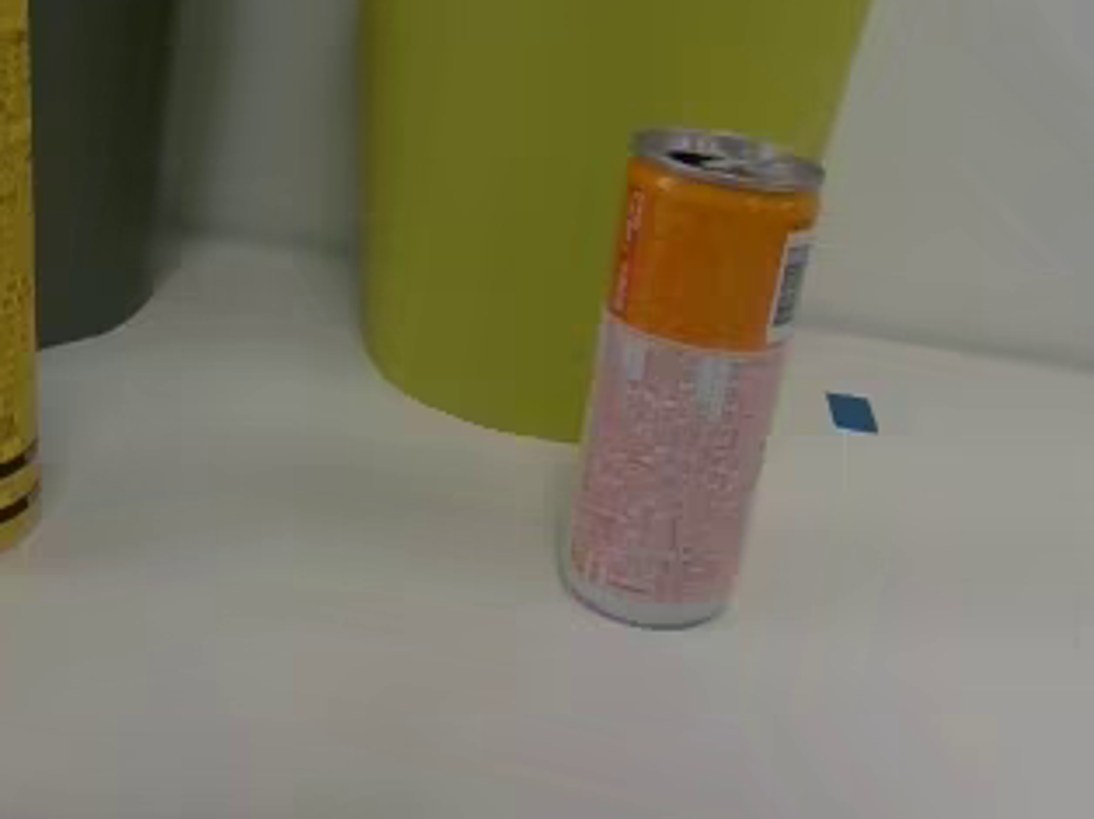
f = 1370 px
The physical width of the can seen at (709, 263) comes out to 49 millimetres.
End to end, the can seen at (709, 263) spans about 138 millimetres.
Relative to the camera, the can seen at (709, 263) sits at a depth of 344 millimetres.
